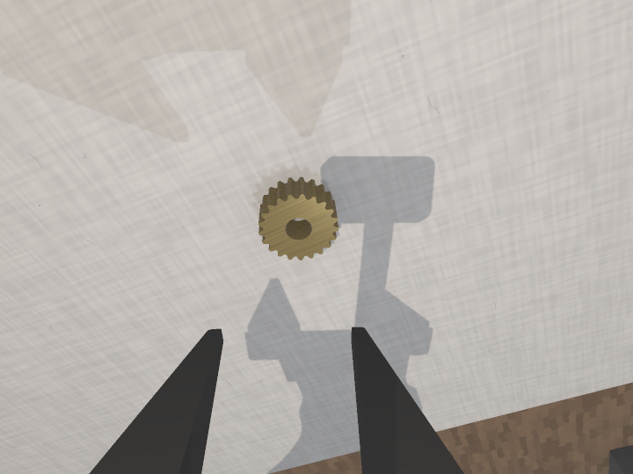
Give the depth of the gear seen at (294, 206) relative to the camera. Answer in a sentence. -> The gear seen at (294, 206) lies at roughly 20.3 centimetres from the camera.
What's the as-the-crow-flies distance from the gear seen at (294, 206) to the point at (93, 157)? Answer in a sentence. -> As the crow flies, the gear seen at (294, 206) to the point at (93, 157) is 9.6 centimetres.
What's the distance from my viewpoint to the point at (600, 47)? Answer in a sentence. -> Judging by eye, the point at (600, 47) is 18.5 centimetres from the camera.
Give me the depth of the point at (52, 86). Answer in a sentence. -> Measured from the camera, the point at (52, 86) is 18.2 centimetres away.
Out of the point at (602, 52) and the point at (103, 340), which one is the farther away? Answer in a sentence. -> Between the point at (602, 52) and the point at (103, 340), the object deeper in the scene is the point at (103, 340).
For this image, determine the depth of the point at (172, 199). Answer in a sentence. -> The camera sees the point at (172, 199) at a depth of 21.7 centimetres.
